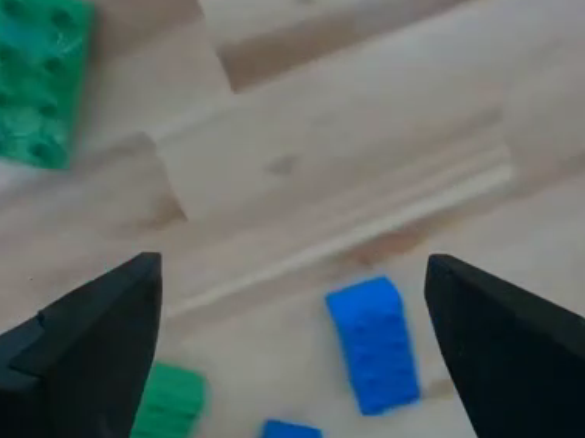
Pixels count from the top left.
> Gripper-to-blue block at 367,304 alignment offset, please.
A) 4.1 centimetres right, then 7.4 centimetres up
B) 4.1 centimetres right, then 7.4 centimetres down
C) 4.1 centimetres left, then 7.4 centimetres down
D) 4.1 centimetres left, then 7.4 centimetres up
B)
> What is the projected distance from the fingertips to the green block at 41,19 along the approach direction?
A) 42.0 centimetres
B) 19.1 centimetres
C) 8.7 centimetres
C)
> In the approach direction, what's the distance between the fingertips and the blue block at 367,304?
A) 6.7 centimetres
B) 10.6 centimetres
B)
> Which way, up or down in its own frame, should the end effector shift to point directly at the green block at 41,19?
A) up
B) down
A)
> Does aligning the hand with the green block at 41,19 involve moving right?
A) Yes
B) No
B)
